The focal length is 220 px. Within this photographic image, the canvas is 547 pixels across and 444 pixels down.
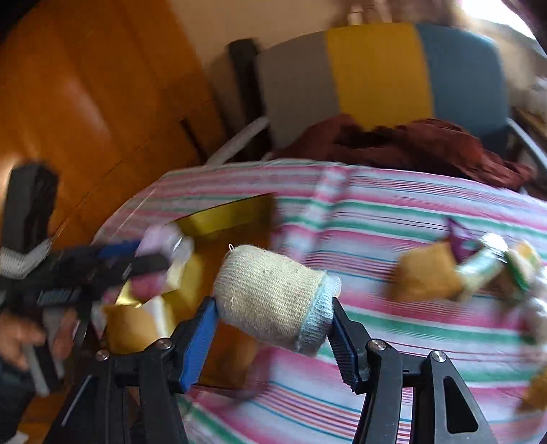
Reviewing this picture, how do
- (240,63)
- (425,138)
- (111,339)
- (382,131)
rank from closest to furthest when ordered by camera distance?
(111,339) < (425,138) < (382,131) < (240,63)

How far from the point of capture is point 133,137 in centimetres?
90.2

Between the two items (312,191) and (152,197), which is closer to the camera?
(312,191)

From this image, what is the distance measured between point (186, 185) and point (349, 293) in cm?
60.3

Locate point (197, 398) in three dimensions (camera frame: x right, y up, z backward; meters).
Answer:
(-0.089, -0.203, -0.186)

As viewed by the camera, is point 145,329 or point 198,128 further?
point 198,128

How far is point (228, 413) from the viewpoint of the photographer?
0.544 feet

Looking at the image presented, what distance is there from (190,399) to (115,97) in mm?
1228

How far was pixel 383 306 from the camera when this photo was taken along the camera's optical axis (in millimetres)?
210

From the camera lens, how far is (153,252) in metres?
0.155

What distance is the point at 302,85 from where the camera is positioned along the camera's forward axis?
2.715ft

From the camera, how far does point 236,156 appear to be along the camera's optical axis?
977 mm

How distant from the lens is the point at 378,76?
2.108 ft

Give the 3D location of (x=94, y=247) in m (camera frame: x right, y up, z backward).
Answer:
(-0.186, -0.021, -0.174)

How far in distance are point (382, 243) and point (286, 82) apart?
0.886m

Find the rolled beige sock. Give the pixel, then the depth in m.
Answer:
[274, 296], 0.105 m

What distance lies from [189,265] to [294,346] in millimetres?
311

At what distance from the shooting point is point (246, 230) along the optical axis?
1.252 ft
